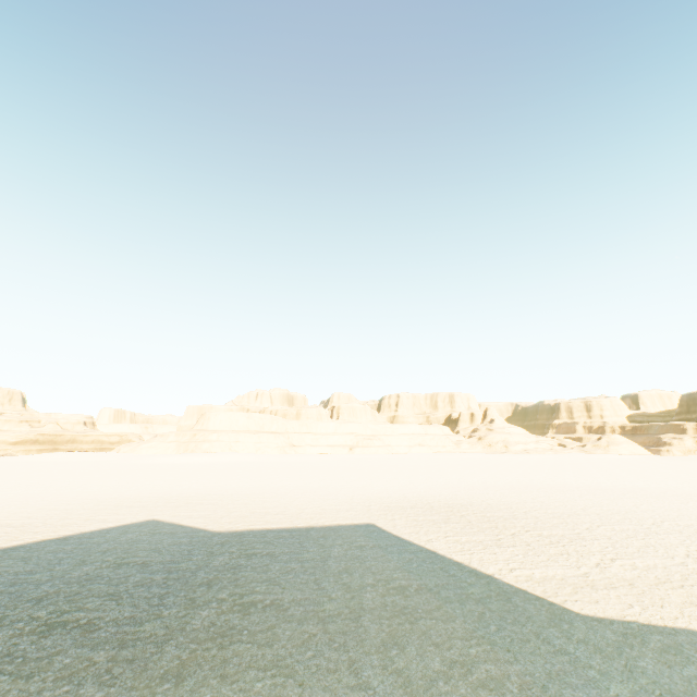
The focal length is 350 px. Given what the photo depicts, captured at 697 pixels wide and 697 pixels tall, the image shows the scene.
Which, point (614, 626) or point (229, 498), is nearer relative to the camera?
point (614, 626)

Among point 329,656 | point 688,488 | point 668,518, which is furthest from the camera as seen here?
point 688,488

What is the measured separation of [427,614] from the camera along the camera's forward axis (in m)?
7.52

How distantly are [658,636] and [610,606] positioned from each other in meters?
1.28

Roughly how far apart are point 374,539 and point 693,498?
945 inches

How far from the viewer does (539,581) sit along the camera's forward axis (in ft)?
30.7

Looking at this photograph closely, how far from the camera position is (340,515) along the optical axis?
17.4 m

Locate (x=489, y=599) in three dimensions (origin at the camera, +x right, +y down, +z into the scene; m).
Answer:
(3.34, 5.94, 8.24)

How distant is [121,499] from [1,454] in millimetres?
70000

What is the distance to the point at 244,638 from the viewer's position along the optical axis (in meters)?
6.59

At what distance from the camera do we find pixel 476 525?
15.4 metres

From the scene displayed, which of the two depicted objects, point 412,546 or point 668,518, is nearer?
point 412,546

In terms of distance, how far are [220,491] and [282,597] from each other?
1909 centimetres

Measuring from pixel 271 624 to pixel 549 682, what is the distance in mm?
4999

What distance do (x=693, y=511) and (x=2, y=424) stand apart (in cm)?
11175

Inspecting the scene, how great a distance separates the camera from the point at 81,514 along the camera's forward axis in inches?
686

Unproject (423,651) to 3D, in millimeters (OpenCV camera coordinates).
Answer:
(1327, 5395, 6199)

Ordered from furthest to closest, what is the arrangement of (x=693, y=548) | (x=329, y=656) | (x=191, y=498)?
1. (x=191, y=498)
2. (x=693, y=548)
3. (x=329, y=656)

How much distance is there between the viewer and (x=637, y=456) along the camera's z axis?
74625 mm

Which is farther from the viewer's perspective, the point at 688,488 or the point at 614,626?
the point at 688,488

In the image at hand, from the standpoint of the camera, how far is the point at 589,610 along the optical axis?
7.73 m

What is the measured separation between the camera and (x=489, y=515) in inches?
687

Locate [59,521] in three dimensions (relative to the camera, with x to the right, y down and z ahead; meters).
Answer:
(-13.29, 7.93, 16.02)
